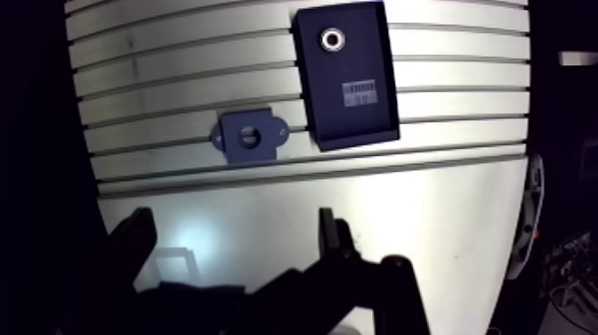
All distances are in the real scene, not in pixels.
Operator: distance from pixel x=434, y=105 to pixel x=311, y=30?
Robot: I'd say 23 centimetres.
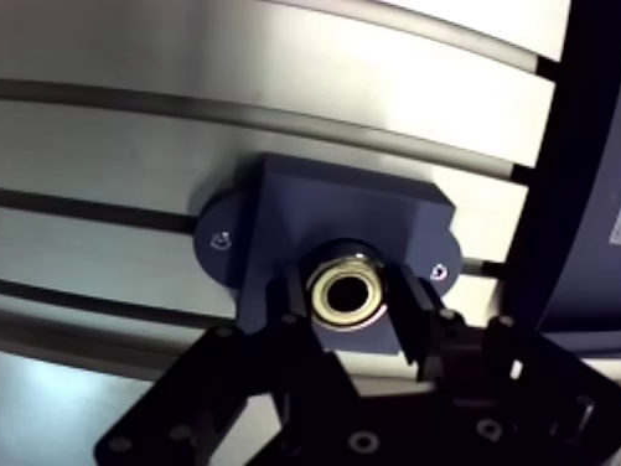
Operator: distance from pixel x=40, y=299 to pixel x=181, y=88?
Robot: I'd say 13 centimetres.
